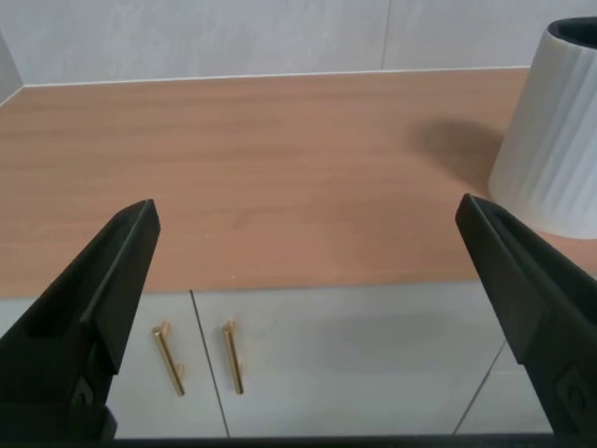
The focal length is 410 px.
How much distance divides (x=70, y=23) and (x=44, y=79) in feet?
0.45

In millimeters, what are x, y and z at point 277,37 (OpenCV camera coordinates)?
(-41, -361, 784)

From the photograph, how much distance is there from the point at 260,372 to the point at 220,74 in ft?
1.95

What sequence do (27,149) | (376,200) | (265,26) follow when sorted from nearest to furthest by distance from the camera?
(376,200), (27,149), (265,26)

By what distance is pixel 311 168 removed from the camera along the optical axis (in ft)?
1.77

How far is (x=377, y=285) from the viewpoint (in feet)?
1.33

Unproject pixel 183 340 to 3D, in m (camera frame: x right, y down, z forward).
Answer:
(-0.136, 0.137, 0.465)

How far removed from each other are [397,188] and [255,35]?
1.542 ft

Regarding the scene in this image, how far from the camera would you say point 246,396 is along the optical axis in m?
0.57

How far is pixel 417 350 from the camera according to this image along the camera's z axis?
19.95 inches

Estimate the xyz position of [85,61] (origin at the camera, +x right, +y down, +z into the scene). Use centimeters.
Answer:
(-42.6, -32.4, 78.0)

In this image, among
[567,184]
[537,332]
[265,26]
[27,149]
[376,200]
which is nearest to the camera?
[537,332]

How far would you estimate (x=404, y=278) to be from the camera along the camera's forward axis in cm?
39.9

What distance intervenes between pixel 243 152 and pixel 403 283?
0.977ft

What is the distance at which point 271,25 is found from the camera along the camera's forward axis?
2.522ft

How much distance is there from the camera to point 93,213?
1.520ft

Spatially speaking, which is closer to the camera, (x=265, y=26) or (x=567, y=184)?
(x=567, y=184)

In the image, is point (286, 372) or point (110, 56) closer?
point (286, 372)

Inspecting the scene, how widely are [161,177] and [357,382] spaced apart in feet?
1.27

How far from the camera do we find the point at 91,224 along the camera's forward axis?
44.6 cm

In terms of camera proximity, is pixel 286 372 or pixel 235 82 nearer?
pixel 286 372

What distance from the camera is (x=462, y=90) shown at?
0.77 meters

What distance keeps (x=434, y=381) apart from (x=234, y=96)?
1.907 ft
